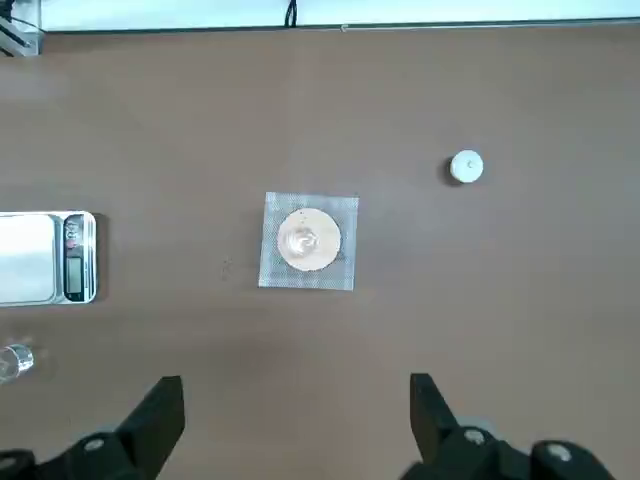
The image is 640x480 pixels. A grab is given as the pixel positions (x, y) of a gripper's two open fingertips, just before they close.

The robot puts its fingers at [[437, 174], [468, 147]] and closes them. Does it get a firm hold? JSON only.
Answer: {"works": true}

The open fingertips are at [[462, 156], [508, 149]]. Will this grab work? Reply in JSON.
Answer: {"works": false, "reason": "finger_hits_object"}

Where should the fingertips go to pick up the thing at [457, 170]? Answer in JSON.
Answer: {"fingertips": [[450, 151], [471, 188]]}

